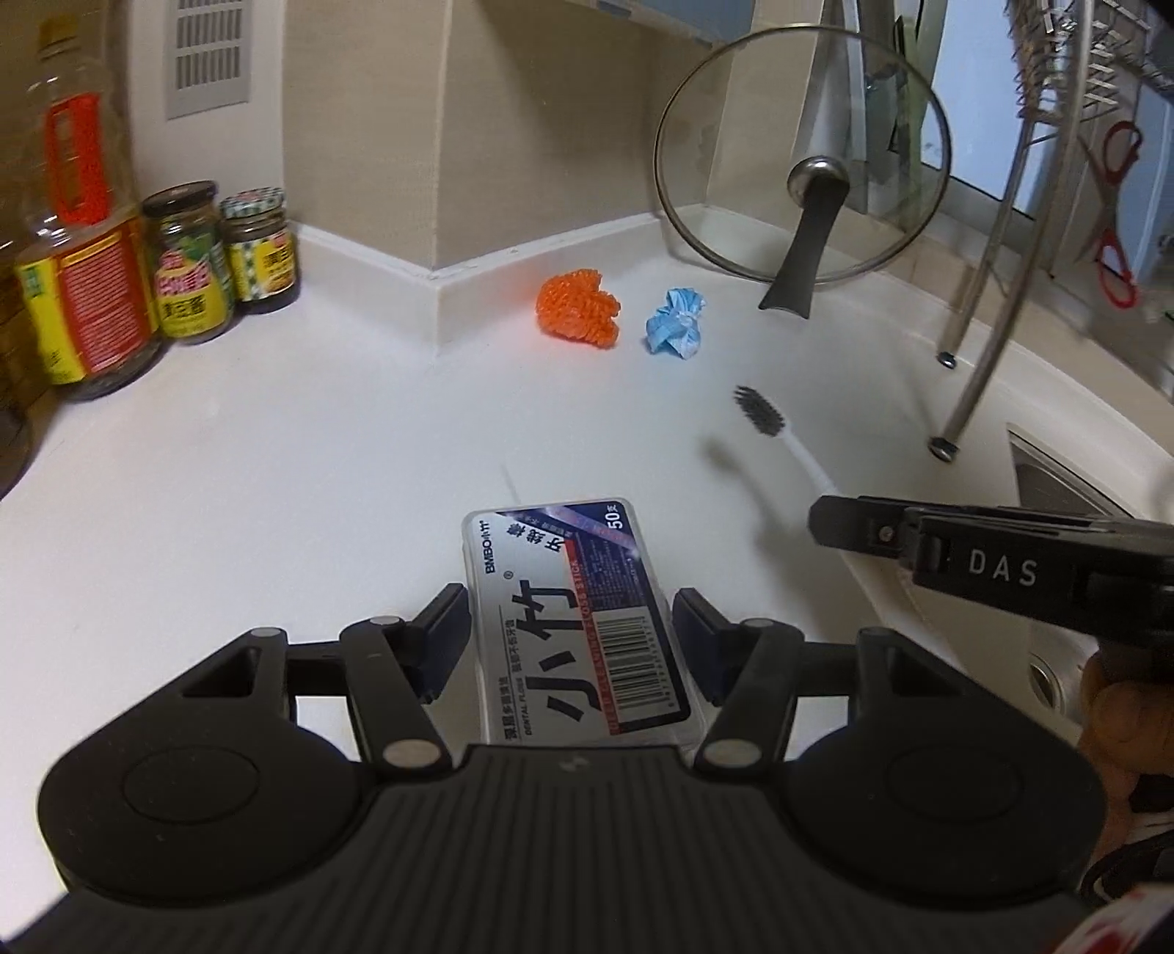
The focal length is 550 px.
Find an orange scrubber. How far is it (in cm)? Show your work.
Pixel: (572, 310)
Opposite edges: (538, 293), (617, 314)
Size in pixels = √((617 - 538)² + (314 - 293)²) = 82 px
Actual size ≈ 6.3 cm
Depth = focal length · actual size / size in pixels = 550 · 6.3 / 82 = 42.3 cm
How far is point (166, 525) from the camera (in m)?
0.230
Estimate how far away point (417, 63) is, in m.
0.268
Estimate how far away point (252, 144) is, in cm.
36.6
